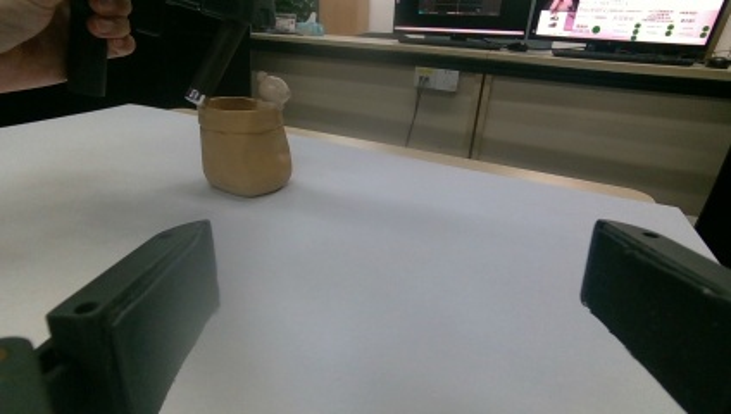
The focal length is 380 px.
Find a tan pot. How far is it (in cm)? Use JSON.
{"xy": [247, 159], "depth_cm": 32.7}
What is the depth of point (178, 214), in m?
0.31
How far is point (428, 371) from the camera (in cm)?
18.1
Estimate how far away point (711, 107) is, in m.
1.19
